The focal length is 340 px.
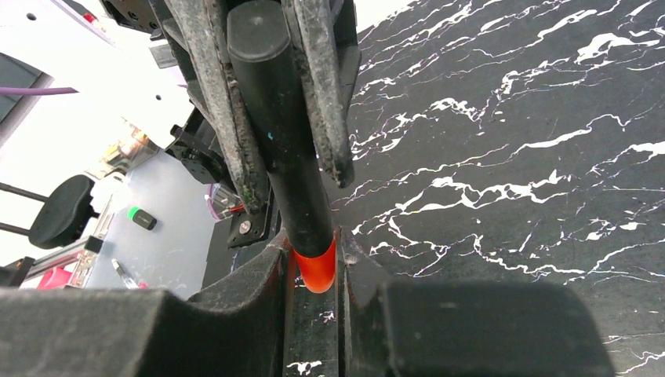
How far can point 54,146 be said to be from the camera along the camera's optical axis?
160.2 cm

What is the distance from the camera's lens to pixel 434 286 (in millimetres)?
34

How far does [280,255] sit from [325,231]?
17mm

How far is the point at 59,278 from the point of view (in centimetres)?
74.6

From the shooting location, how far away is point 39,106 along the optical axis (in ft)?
5.59

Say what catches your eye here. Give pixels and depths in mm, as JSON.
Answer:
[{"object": "black marker", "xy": [282, 157], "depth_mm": 79}, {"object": "orange cap", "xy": [317, 266], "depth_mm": 119}]

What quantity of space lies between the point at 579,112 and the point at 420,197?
157 millimetres

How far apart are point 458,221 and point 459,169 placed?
5.7 centimetres

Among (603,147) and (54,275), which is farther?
(54,275)

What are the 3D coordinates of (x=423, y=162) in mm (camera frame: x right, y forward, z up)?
(97, 364, 32)

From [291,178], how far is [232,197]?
0.46 meters

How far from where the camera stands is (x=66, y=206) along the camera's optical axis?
1.30 metres

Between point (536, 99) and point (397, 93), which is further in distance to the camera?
point (397, 93)

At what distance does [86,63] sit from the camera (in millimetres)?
331

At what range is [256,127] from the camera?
0.07 meters

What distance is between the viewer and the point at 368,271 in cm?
9.1

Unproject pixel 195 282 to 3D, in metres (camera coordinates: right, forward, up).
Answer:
(-0.193, 0.475, -0.127)

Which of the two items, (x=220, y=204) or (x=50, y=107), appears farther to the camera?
(x=50, y=107)
